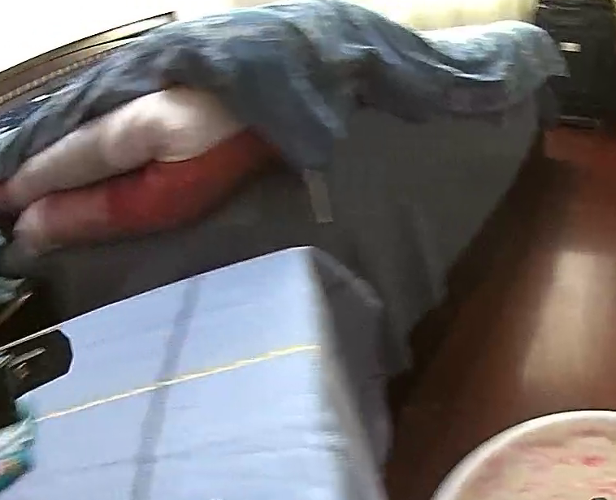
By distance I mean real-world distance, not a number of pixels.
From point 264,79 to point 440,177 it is 53.8 centimeters.
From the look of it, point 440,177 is 93.7 centimeters from the camera.
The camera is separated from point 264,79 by 49.0 centimeters.
